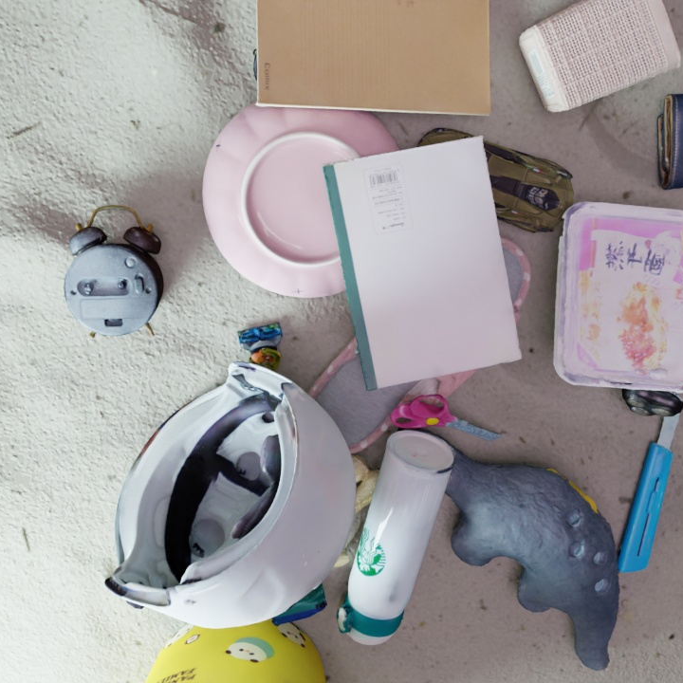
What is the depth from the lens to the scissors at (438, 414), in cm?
84.9
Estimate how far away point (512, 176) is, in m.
0.799
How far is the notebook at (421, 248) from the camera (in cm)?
79.2
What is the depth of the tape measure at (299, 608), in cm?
87.7
